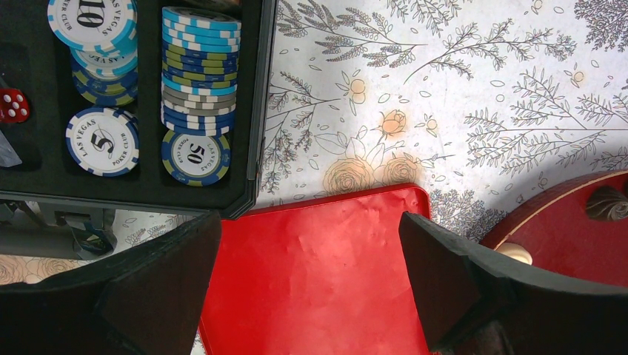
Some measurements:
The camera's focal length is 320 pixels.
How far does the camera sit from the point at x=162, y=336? Around 9.4 cm
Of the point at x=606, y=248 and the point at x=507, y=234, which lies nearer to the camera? The point at x=507, y=234
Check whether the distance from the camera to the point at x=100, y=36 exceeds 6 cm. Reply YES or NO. YES
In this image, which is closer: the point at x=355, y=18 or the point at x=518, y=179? The point at x=355, y=18
